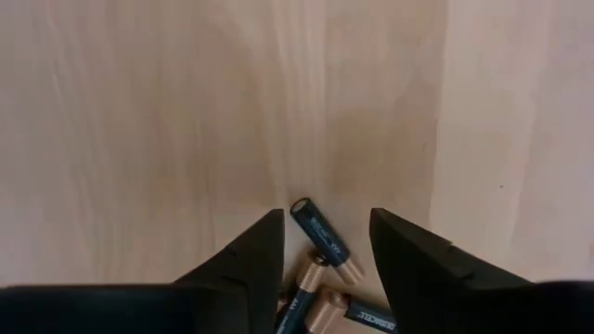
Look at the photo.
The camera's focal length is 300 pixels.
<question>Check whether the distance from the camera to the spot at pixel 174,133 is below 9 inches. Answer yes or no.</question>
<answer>yes</answer>
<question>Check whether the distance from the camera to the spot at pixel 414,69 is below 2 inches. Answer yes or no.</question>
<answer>no</answer>
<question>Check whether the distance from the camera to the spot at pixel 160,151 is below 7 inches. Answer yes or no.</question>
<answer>yes</answer>
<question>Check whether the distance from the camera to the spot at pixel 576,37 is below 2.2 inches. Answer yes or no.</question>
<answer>no</answer>
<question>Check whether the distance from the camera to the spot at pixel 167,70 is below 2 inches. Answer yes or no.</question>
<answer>no</answer>
